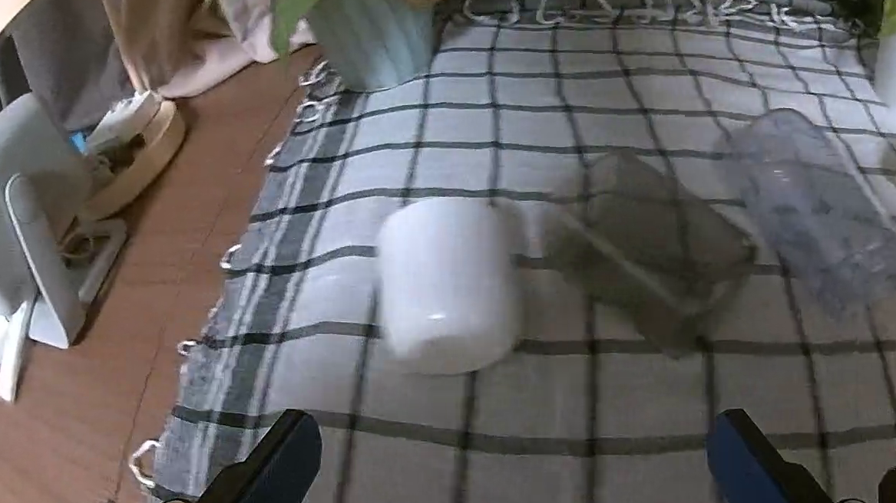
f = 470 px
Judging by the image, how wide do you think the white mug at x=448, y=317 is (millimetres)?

That'd be about 61 mm.

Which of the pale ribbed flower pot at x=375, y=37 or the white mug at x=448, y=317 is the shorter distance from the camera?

The white mug is closest.

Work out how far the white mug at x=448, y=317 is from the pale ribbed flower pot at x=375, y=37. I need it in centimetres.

28.6 cm

